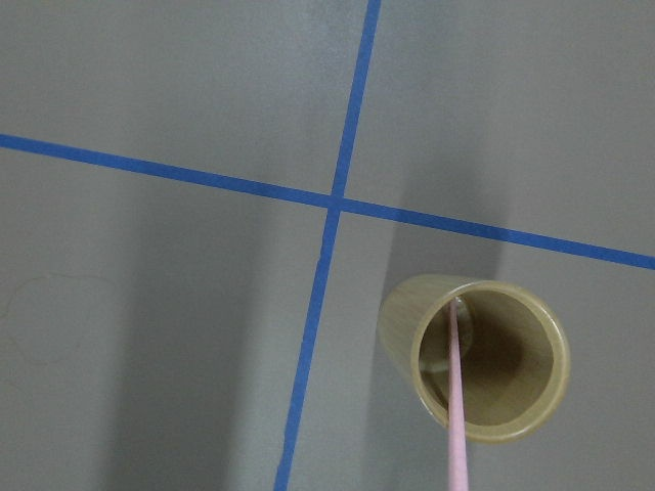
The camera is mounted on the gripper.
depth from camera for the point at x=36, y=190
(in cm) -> 35.7 centimeters
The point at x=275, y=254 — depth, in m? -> 0.363 meters
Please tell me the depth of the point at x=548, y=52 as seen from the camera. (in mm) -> 374 millimeters
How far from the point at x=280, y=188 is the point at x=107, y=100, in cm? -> 14.7 centimeters
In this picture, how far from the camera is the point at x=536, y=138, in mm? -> 373 millimeters
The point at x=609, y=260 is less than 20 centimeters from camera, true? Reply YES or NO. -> NO
